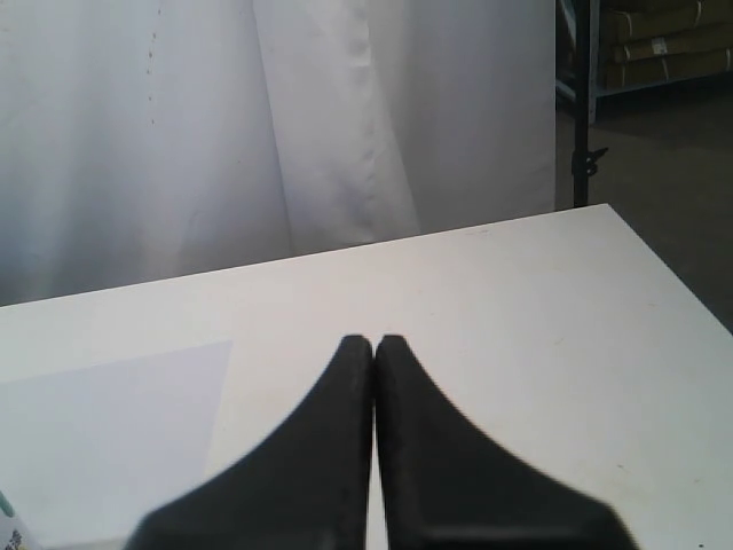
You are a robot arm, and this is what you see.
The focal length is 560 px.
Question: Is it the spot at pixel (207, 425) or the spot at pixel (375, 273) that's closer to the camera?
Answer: the spot at pixel (207, 425)

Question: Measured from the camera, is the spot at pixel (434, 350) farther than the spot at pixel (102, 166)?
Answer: no

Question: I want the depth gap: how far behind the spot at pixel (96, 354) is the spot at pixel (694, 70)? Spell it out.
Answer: two thousand seven hundred fifty-one millimetres

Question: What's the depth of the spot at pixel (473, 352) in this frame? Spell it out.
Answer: four hundred eighty-seven millimetres

